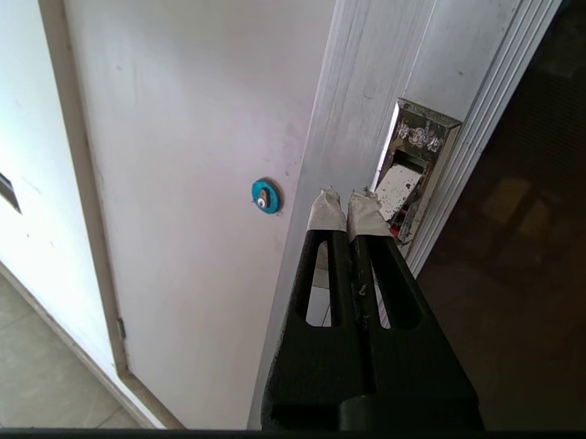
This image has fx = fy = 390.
Q1. Depth check: is the latch at [407, 182] in front of point [189, 411] from the camera's point of view? True or false?
A1. True.

Q2. For this image, determine the depth of point [217, 356].
A2. About 843 millimetres.

Q3. Tell which is farther away: point [340, 121] or point [66, 294].
A3. Point [66, 294].

